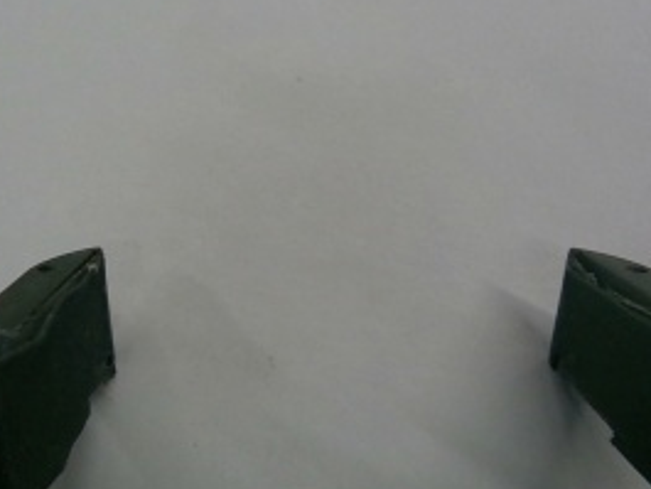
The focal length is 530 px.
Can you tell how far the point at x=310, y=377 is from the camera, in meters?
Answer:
0.103 meters.
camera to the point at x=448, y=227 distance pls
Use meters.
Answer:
0.122 meters.
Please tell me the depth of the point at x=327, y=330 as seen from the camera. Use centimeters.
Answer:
10.8 centimeters.
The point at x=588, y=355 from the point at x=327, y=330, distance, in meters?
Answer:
0.046 meters.
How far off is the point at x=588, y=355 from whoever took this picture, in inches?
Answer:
3.5 inches.
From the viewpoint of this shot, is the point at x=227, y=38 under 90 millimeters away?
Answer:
Nope.
